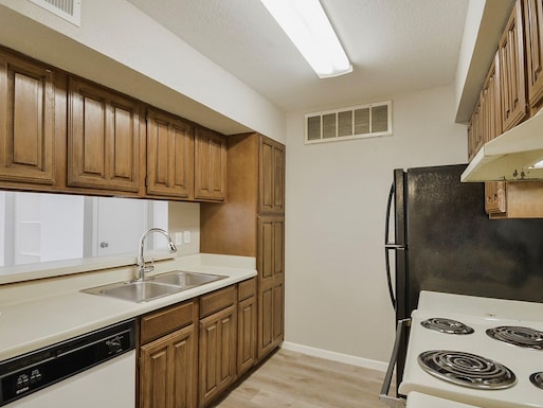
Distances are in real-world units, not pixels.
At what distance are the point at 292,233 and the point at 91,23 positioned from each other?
2.43 metres

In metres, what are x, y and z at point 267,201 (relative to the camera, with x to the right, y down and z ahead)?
(-0.04, -0.02, 3.01)

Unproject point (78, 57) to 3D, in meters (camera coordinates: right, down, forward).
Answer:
(-0.92, -0.70, 1.53)

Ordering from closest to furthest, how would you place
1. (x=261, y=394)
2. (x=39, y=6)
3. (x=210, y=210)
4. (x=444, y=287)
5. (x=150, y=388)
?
1. (x=39, y=6)
2. (x=150, y=388)
3. (x=444, y=287)
4. (x=261, y=394)
5. (x=210, y=210)

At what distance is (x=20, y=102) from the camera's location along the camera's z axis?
148cm

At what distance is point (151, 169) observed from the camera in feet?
7.05

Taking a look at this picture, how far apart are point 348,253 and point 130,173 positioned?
205cm

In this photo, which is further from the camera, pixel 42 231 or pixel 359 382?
pixel 42 231

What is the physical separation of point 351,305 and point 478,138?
1.77 m

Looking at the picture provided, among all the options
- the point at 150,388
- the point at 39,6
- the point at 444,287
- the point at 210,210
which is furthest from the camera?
the point at 210,210

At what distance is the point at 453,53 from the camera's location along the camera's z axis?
222cm

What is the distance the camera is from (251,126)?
9.06 feet

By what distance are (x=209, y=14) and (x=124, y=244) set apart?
9.58 ft

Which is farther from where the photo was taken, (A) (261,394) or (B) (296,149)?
(B) (296,149)

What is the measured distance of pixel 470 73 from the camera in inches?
73.9

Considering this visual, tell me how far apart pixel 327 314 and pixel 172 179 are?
6.47 feet

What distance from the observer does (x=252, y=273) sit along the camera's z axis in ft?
8.87

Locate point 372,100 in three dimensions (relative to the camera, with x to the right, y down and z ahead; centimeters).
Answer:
(95, -97, 303)

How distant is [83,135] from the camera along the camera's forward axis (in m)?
1.74

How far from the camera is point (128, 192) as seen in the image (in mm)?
2009

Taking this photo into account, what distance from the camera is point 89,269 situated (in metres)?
1.97

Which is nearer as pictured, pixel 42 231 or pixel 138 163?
pixel 138 163

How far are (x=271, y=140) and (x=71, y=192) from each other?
6.13 feet
